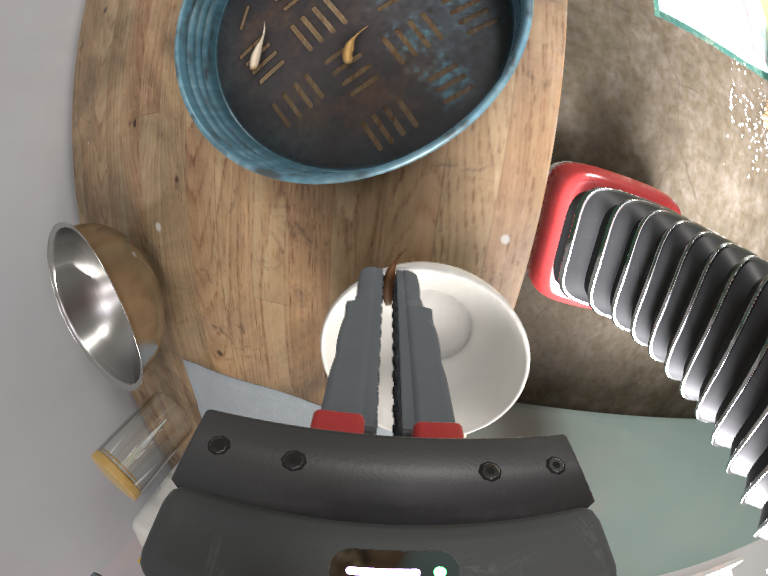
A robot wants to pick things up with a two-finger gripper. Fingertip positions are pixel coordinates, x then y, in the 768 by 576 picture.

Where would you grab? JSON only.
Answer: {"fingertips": [[330, 45], [375, 53]]}

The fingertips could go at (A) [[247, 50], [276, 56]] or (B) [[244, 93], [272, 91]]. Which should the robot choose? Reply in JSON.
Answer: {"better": "A", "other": "misses"}

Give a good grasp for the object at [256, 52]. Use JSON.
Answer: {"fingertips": [[246, 53], [274, 52]]}

